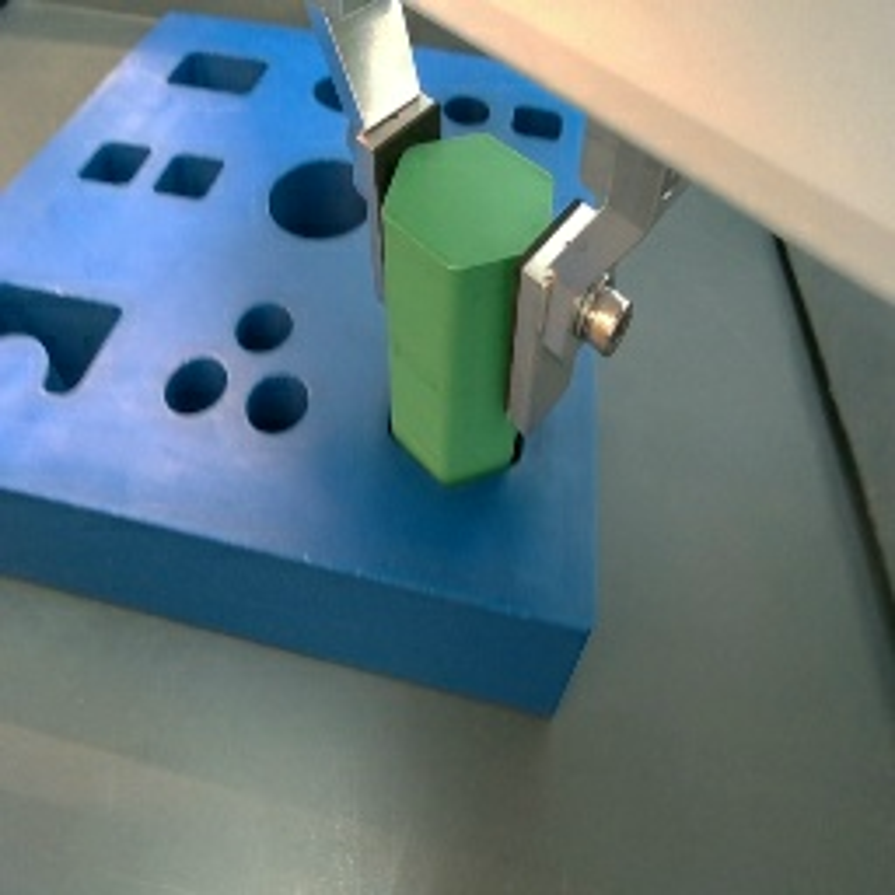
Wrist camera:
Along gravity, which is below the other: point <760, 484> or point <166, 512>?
point <760, 484>
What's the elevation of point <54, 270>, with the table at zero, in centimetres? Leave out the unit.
4.9
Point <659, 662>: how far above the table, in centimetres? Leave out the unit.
0.0
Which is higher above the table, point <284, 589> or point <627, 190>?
point <627, 190>
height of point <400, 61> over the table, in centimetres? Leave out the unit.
11.5
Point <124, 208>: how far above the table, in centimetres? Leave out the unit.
5.0
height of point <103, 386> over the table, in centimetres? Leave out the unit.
4.9
